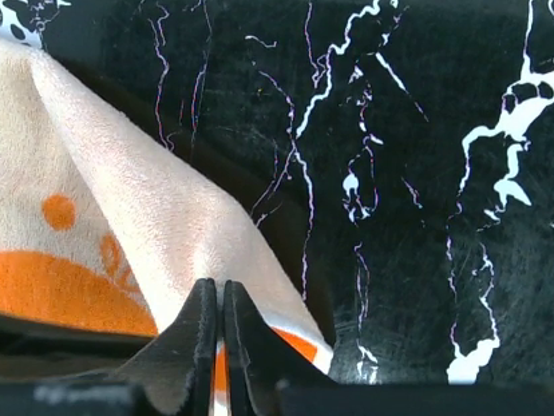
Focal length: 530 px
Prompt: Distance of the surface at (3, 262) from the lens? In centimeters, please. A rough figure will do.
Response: I'd estimate 24 cm.

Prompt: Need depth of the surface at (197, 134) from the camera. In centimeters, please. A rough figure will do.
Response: Depth: 22 cm.

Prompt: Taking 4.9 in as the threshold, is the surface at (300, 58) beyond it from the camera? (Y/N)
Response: Y

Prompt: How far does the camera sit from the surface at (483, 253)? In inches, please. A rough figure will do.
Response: About 8 in.

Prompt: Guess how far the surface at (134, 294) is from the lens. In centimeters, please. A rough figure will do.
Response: Looks like 23 cm.

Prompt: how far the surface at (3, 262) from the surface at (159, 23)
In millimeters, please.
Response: The distance is about 134 mm.

